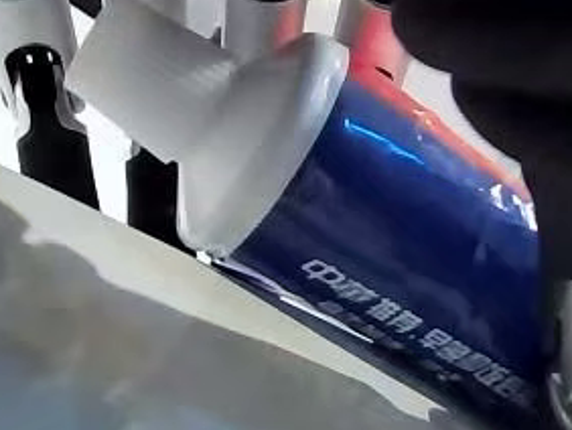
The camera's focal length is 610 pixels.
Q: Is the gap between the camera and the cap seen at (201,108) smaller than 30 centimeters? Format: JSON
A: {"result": true}
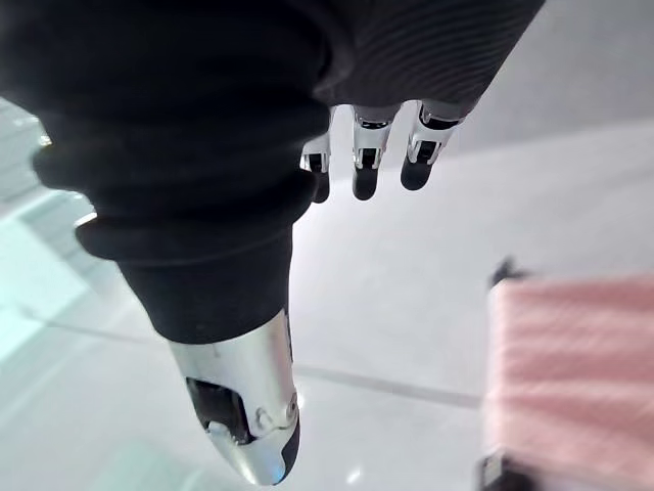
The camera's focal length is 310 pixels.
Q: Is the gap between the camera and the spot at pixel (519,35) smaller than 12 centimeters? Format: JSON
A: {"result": true}
